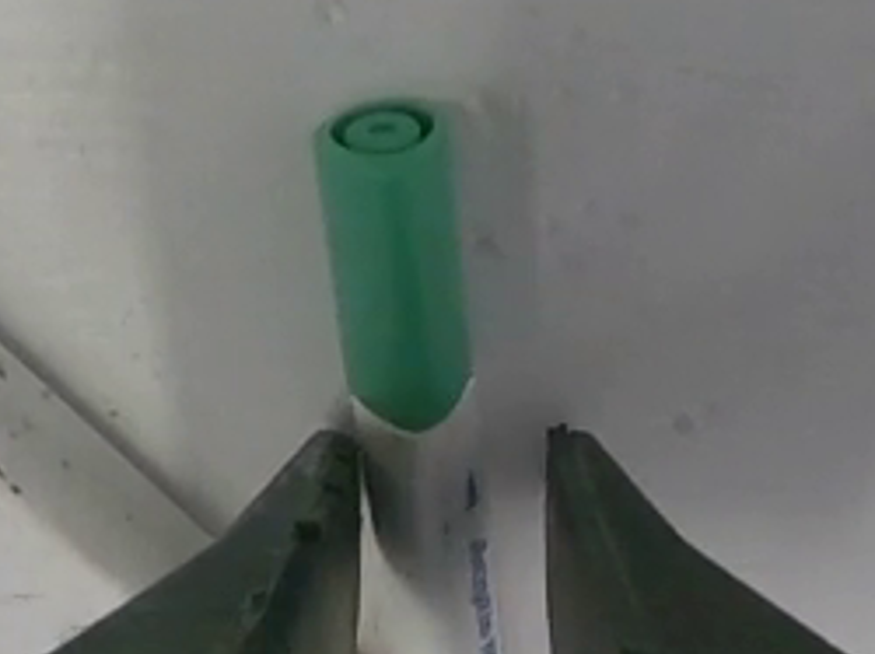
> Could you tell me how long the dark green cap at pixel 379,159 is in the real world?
~33 mm
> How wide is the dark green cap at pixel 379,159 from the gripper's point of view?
~12 mm
